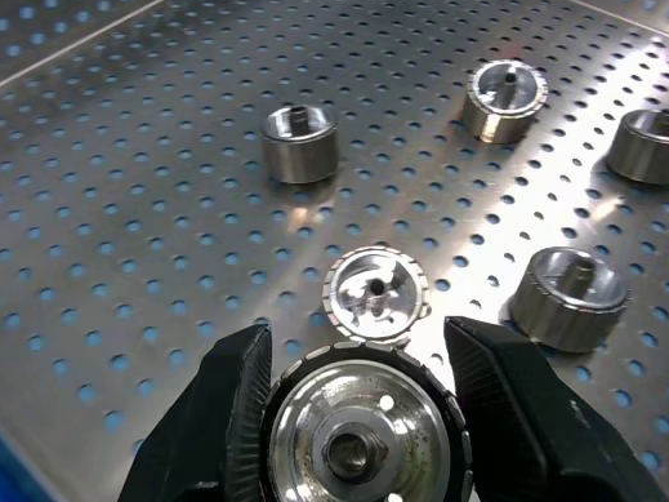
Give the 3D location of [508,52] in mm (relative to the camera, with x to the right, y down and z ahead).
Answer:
(108, -124, 325)

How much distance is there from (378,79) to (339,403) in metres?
0.25

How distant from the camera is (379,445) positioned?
8.2 centimetres

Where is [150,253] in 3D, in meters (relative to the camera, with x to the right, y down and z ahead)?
(-0.082, 0.001, 0.222)

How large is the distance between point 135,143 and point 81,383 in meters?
0.13

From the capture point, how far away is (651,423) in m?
0.19

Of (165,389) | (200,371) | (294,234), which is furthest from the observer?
(294,234)

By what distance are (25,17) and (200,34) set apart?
0.10m

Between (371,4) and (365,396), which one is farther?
(371,4)

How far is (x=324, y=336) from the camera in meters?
0.21

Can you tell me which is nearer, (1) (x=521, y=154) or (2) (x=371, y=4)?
(1) (x=521, y=154)

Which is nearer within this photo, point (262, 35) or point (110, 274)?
point (110, 274)

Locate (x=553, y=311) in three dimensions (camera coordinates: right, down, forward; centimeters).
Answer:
(8.2, 2.3, 19.4)

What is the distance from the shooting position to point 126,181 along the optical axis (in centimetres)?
24.5

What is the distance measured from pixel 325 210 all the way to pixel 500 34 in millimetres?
186

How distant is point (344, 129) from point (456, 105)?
0.219ft

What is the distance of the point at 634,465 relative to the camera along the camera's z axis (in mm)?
64

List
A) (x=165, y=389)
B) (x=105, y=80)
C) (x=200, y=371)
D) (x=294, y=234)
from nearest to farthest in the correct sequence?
1. (x=200, y=371)
2. (x=165, y=389)
3. (x=294, y=234)
4. (x=105, y=80)

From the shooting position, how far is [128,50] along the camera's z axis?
303 millimetres

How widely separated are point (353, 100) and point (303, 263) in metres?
0.11

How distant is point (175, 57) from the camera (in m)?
0.30

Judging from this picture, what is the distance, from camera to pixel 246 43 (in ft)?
1.02

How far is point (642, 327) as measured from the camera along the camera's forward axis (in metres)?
0.22
